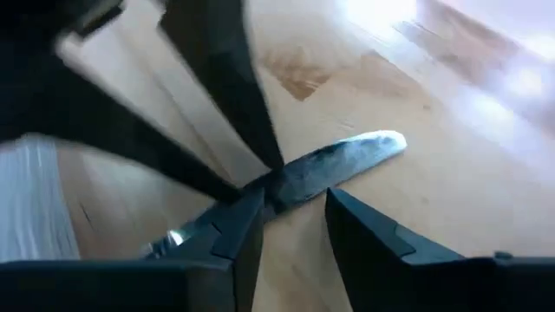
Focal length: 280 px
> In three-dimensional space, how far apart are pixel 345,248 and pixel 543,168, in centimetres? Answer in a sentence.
The distance is about 10.6 centimeters.
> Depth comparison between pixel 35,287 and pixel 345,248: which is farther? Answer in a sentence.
Pixel 345,248 is farther.
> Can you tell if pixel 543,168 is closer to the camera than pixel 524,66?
yes
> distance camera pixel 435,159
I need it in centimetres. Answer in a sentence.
That's 13.1 centimeters.
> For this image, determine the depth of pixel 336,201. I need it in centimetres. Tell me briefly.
Close to 9.4 centimeters.
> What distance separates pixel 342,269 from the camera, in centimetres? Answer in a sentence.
It's about 8.8 centimeters away.
